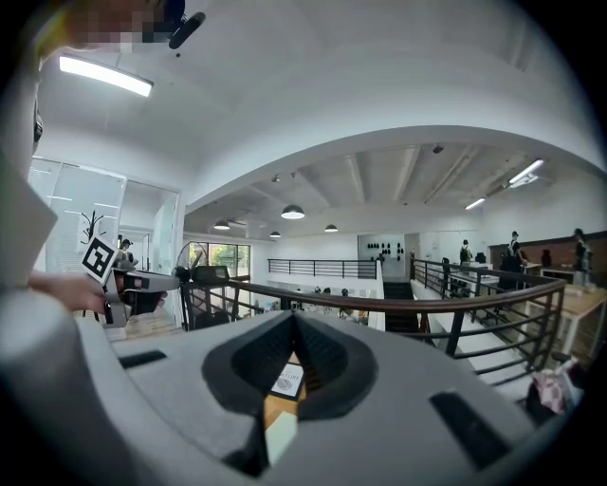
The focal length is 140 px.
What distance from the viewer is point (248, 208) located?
6.376m

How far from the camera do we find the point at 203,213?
5.005 meters

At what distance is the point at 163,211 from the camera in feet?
7.153

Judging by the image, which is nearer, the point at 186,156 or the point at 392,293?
the point at 186,156

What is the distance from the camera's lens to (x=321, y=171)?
13.286 ft

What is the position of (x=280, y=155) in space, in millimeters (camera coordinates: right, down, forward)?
(-135, -822, 1215)

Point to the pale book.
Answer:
[280,431]

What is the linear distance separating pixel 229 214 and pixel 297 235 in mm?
3639

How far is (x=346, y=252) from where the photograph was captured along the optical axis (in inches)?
267.41

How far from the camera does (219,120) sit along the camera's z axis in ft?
5.554

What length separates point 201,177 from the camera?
2.057 m

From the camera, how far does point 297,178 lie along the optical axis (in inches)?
172.12

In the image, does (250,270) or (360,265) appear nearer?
(360,265)

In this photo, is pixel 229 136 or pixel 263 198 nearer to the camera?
pixel 229 136

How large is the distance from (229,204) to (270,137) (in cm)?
512.2

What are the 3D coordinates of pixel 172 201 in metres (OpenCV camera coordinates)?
(-2.252, -0.757, 2.101)

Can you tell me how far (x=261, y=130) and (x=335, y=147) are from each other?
0.995 m

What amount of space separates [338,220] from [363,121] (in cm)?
619.7
